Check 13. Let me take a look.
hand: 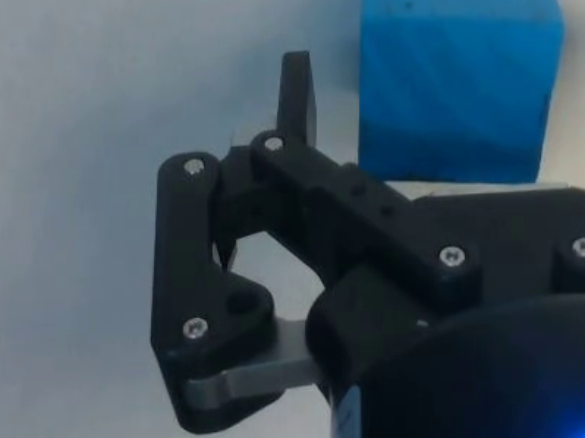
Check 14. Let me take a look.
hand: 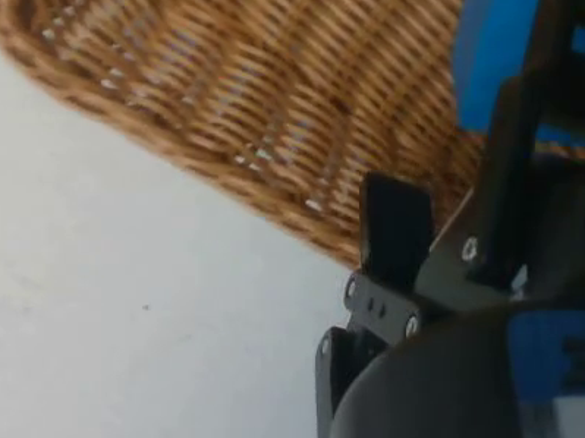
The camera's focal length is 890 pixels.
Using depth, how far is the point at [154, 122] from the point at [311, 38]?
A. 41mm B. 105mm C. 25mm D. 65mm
D
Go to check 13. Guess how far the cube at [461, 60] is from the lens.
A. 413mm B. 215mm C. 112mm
B
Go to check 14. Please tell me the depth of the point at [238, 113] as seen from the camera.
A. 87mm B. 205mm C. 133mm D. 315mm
D
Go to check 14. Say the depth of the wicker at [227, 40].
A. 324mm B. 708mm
A
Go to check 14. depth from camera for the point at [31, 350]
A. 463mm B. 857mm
A
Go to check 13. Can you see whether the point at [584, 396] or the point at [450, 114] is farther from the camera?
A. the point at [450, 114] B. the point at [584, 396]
A
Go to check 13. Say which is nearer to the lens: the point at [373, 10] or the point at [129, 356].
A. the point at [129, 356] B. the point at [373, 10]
B
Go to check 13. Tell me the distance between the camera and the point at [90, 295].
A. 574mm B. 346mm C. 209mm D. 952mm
B
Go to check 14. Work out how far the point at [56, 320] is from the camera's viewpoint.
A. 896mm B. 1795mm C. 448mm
C
